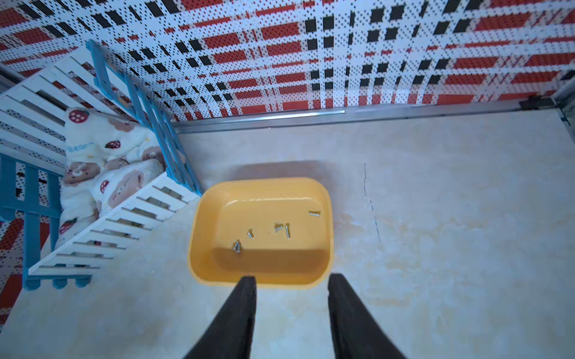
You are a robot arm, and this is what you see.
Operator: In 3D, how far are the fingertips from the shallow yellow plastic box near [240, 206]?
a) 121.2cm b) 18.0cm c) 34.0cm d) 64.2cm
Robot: c
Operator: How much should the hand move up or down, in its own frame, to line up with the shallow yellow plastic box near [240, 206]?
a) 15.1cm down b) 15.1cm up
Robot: a
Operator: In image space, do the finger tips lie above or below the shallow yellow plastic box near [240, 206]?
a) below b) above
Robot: a
